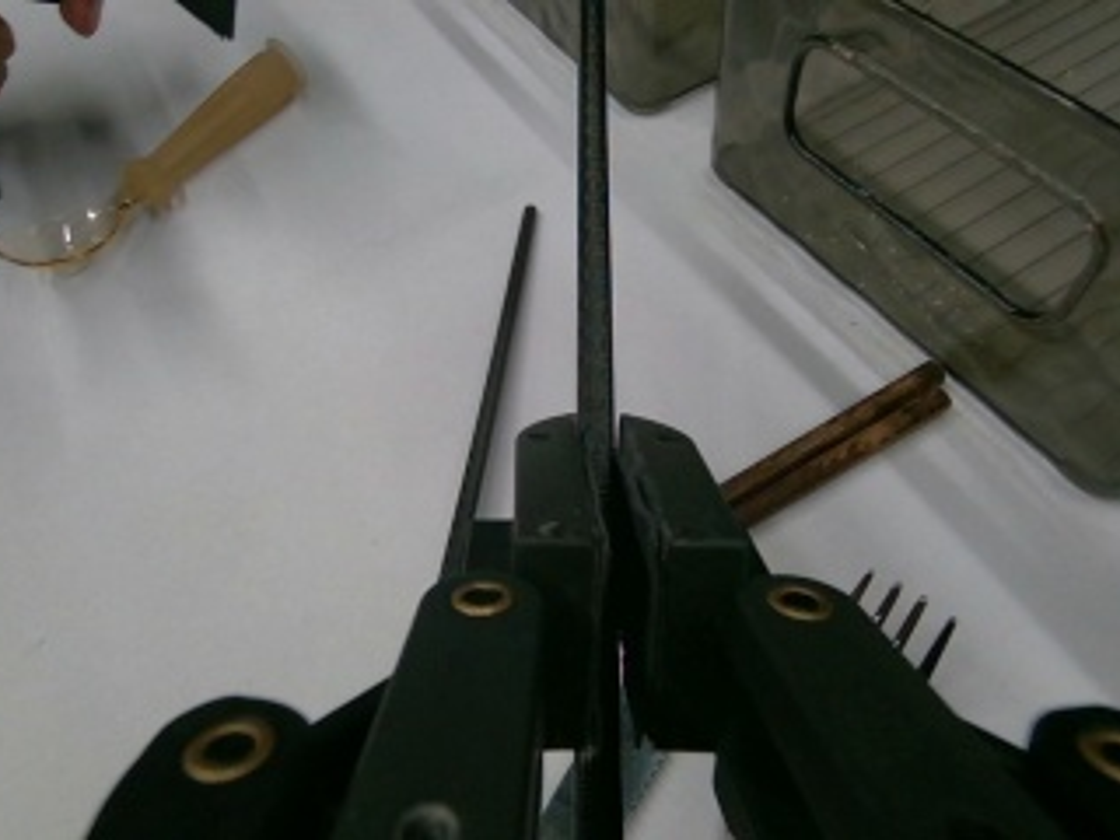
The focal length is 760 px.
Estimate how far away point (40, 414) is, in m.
0.232
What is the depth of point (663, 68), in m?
0.251
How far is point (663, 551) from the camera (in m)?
0.073
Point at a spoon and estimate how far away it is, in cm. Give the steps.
Location: (54, 243)
Edge pixels: (20, 265), (297, 70)
Span in pixels = √((297 - 20)² + (265 - 70)²) = 339 px
Real span ≈ 12.3 cm
Distance = focal length · real span / span in pixels = 760 · 12.3 / 339 = 27.6 cm
